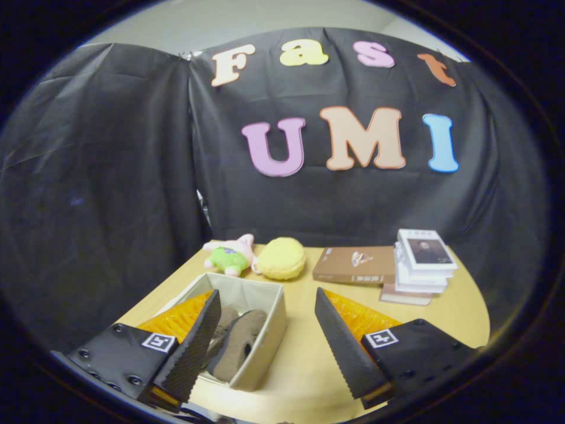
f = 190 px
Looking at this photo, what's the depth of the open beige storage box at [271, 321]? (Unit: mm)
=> 283 millimetres
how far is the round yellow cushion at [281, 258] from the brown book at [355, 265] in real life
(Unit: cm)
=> 23.6 centimetres
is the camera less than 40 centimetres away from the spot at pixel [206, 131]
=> no
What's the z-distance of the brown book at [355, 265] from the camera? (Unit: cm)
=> 55.5 centimetres
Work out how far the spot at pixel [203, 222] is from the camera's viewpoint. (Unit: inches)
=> 40.7 inches
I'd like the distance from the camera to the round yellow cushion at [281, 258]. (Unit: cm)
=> 58.2 centimetres
